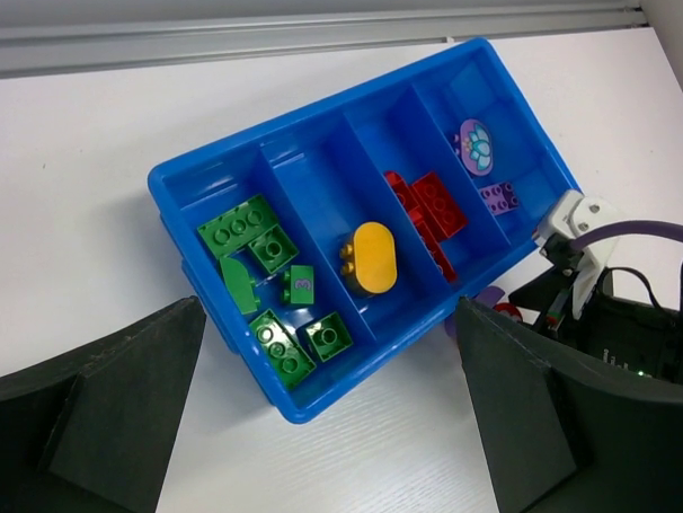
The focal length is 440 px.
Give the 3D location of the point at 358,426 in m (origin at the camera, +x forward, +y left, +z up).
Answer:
(0.386, -0.015, -0.149)

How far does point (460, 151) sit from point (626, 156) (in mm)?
300

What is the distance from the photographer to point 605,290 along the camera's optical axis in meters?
0.327

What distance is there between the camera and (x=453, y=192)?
43.4cm

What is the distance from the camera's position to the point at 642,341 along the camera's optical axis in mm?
295

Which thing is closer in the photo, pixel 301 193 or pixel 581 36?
pixel 301 193

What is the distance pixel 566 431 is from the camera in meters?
0.075

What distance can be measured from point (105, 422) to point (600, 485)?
92mm

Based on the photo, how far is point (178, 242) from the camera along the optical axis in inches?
11.48

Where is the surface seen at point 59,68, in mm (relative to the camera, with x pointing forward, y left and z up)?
(380, 245, 163)

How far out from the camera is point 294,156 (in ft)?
1.362

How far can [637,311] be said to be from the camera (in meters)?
0.301

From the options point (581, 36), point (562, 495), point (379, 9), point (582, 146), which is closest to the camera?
point (562, 495)

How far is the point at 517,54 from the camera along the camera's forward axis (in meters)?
0.560

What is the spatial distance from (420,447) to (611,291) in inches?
8.26

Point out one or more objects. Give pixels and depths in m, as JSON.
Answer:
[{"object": "raised rail", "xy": [320, 32], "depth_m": 0.482}]

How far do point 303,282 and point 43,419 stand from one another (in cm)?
28.9

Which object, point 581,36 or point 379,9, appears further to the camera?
point 581,36
